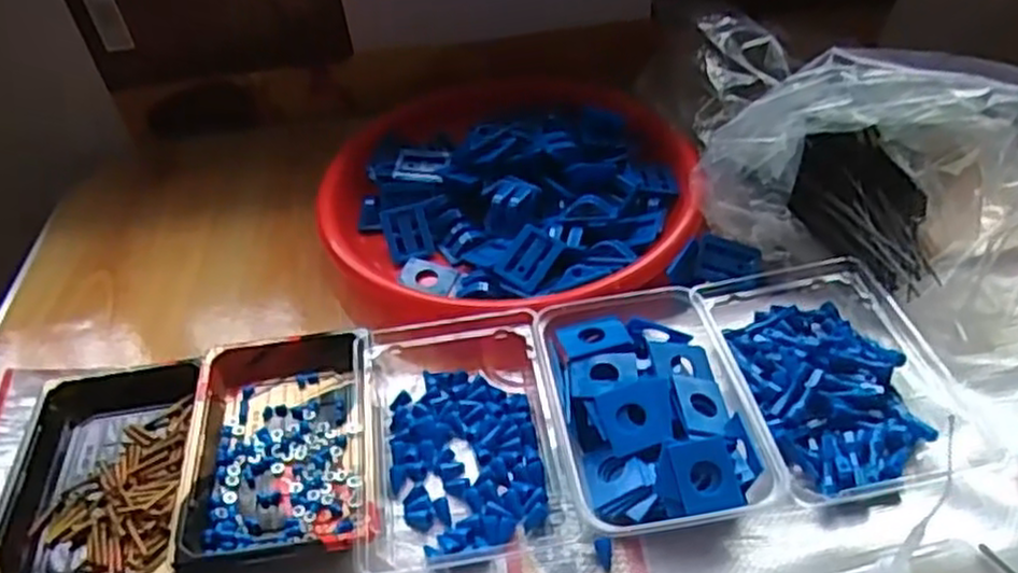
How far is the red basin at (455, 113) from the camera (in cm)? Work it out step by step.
Edges: (316, 216), (697, 165)
Physical size ≈ 31.4 cm
Size in the image = √((697 − 316)² + (216 − 165)²) = 384 px
Focal length ≈ 790 px
Distance from the camera = focal length × physical size / size in the image = 790 × 31.4 / 384 = 64.6 cm
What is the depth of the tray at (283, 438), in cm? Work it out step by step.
Edges: (270, 341), (270, 572)
Physical size ≈ 14.2 cm
Size in the image = 572 − 341 = 231 px
Distance from the camera = focal length × physical size / size in the image = 790 × 14.2 / 231 = 48.6 cm
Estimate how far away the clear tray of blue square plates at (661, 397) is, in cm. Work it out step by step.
Edges: (629, 293), (682, 528)
Physical size ≈ 14.3 cm
Size in the image = √((682 − 629)² + (528 − 293)²) = 241 px
Distance from the camera = focal length × physical size / size in the image = 790 × 14.3 / 241 = 46.9 cm
